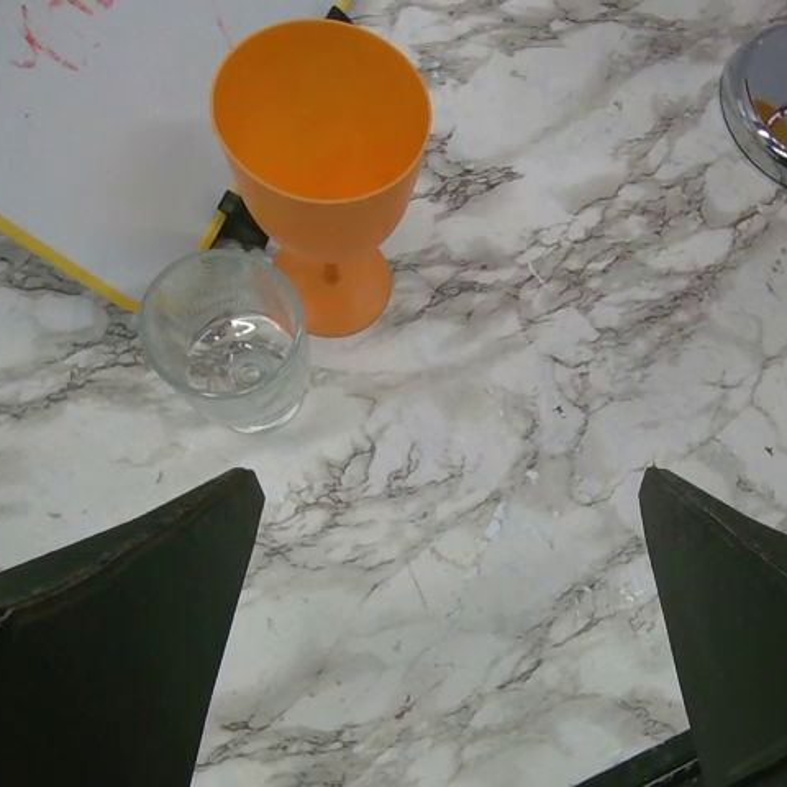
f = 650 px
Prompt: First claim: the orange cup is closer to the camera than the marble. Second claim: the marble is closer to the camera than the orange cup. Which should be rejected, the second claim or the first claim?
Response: the second claim

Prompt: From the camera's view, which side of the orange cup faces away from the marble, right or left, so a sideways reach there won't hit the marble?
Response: left

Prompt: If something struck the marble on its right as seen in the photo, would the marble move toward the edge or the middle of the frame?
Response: the middle

